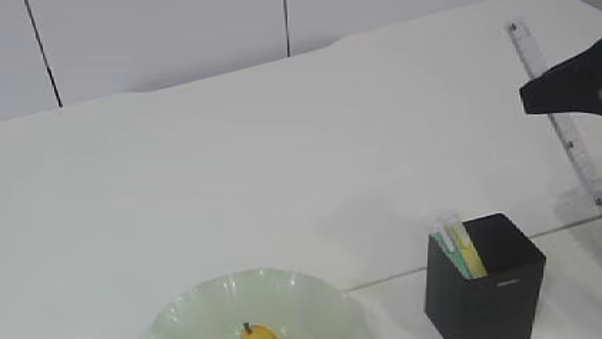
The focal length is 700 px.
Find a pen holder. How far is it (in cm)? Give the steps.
Pixel: (481, 313)
Edges: (425, 301), (543, 268)
Span in the image = √((543 − 425)² + (301 − 268)²) = 123 px
Real span ≈ 11.8 cm
Depth = focal length × real span / span in the image = 700 × 11.8 / 123 = 67.2 cm
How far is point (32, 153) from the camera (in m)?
1.08
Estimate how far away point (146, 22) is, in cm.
113.1
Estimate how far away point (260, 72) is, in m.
1.17
